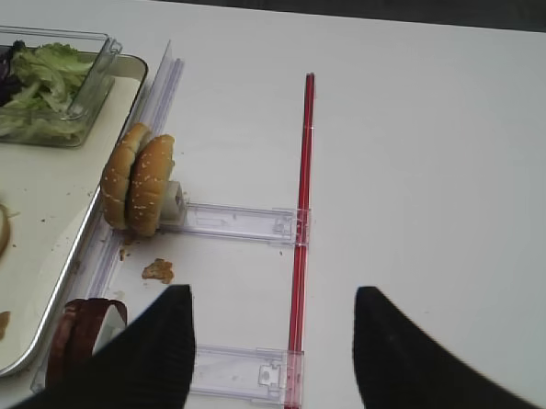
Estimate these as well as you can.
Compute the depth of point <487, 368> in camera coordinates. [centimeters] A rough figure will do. 35 cm
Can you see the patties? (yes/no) yes
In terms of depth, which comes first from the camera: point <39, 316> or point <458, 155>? point <39, 316>
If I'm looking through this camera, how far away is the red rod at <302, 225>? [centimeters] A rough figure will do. 42 cm
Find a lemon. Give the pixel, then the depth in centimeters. no lemon visible
